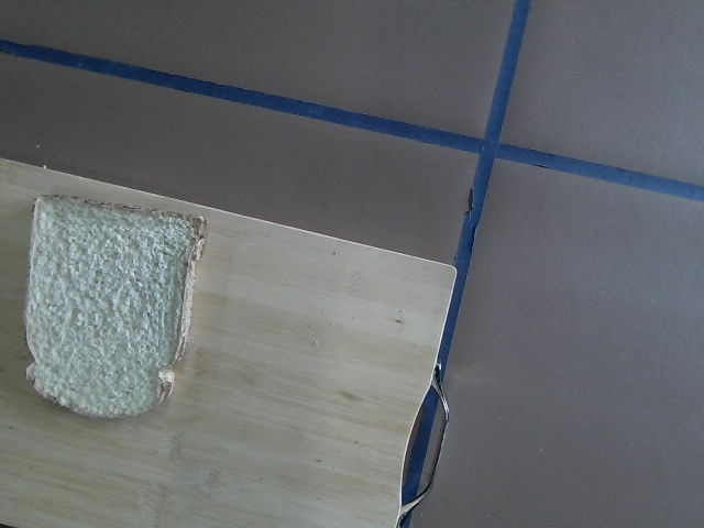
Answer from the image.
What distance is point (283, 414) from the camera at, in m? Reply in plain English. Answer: From where the picture was taken, point (283, 414) is about 0.342 m away.
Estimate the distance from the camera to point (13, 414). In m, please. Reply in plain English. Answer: The camera depth at point (13, 414) is 0.347 m.
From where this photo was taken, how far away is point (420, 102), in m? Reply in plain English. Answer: Along the camera's viewing axis, point (420, 102) is 0.354 m out.
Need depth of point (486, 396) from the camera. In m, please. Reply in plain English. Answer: The range from the camera to point (486, 396) is 0.350 m.
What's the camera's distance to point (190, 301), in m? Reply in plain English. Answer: Judging by eye, point (190, 301) is 0.343 m from the camera.
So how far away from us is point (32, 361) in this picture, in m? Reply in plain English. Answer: Point (32, 361) sits 0.345 m from the camera.
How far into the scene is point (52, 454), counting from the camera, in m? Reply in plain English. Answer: The distance between the camera and point (52, 454) comes out to 0.347 m.
